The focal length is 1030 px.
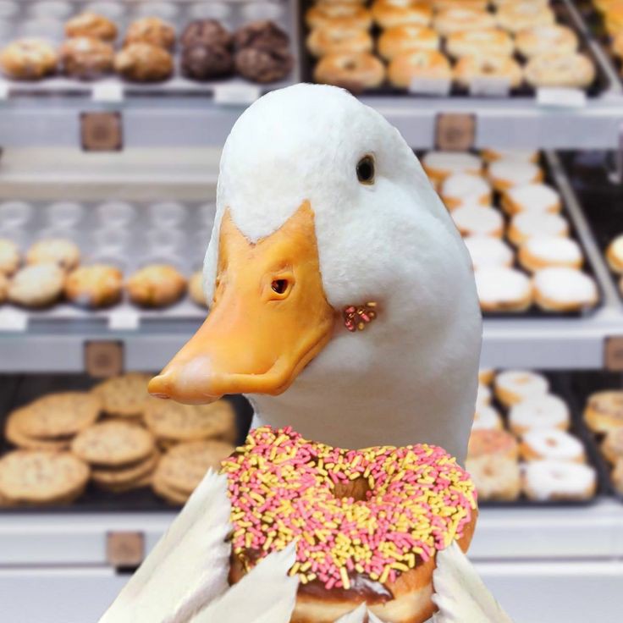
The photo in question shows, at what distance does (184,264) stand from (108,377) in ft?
1.20

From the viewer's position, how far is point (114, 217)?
255 cm

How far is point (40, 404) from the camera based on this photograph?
2.44m

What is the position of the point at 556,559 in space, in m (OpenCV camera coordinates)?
(0.52, 0.52, 2.18)

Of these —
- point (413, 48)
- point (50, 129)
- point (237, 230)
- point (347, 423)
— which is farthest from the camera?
point (413, 48)

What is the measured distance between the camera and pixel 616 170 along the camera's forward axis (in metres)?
2.61

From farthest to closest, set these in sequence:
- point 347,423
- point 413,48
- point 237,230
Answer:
point 413,48 → point 347,423 → point 237,230

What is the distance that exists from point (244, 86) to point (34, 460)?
0.94 m

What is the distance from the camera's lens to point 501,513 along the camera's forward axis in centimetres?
220

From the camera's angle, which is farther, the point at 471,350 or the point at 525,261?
the point at 525,261

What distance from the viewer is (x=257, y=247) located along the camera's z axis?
0.83m

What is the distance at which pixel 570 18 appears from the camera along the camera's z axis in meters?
2.58

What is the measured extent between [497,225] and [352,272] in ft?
5.66

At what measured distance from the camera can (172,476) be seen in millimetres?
2219

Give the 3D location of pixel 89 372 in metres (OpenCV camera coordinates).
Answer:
(-0.47, 0.13, 2.18)

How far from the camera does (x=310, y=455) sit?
0.92 m

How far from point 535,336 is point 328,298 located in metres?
1.38

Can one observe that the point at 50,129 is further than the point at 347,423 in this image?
Yes

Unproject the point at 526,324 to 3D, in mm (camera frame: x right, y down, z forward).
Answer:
(460, 28, 2213)

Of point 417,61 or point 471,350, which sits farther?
point 417,61

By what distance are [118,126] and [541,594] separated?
47.7 inches

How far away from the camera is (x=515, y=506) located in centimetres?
221

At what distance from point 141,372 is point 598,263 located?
113 centimetres
